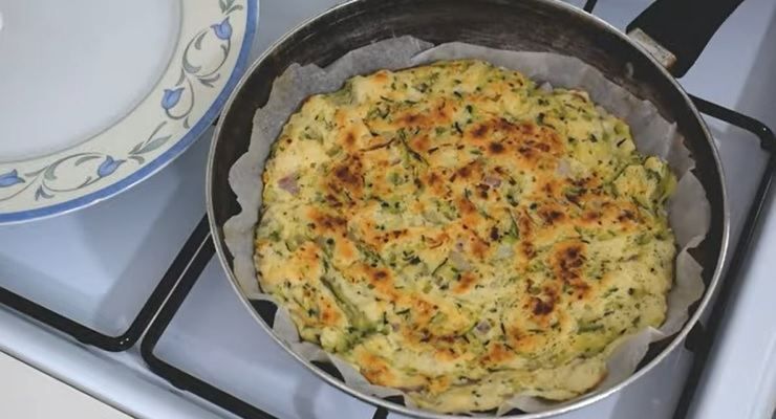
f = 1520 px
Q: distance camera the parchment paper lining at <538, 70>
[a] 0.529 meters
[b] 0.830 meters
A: [b]
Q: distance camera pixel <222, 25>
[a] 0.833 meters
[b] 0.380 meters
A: [a]
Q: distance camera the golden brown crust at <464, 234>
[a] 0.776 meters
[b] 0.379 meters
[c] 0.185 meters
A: [a]
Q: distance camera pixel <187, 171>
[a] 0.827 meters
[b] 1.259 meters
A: [a]
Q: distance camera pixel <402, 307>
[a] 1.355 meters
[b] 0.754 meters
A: [b]
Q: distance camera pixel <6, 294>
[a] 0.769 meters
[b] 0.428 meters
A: [a]
